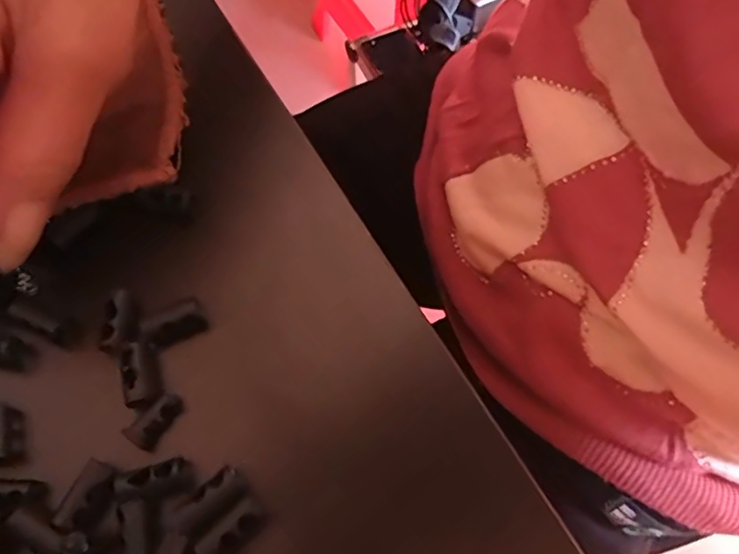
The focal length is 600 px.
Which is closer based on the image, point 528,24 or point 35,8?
point 35,8

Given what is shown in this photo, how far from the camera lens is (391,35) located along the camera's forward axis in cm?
80.0

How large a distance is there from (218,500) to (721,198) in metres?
0.190

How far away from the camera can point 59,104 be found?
0.500 feet

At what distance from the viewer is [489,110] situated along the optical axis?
0.330 meters

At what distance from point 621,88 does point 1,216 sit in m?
0.226

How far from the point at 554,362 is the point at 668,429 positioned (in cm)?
5.9

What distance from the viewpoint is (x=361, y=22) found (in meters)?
1.185

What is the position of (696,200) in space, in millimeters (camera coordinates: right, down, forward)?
(120, -28, 220)

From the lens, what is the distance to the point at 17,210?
16.3cm

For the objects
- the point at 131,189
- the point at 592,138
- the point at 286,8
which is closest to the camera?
the point at 131,189

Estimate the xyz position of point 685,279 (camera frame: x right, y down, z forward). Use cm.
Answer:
(12.5, 0.1, 23.6)

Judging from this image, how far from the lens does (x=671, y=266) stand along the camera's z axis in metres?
0.240

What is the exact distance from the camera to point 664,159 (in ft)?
0.756

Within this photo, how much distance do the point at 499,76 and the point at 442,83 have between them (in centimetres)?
10.9

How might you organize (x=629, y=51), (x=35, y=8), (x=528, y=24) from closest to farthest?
(x=35, y=8), (x=629, y=51), (x=528, y=24)

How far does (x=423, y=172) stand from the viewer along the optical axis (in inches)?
15.15

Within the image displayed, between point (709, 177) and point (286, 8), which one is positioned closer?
point (709, 177)

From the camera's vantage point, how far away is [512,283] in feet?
0.996

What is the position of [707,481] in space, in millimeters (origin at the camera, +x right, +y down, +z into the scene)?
(164, 99, 289)

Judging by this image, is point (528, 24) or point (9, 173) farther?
point (528, 24)

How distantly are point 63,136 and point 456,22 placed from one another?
2.357 ft

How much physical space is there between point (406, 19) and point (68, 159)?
0.713m
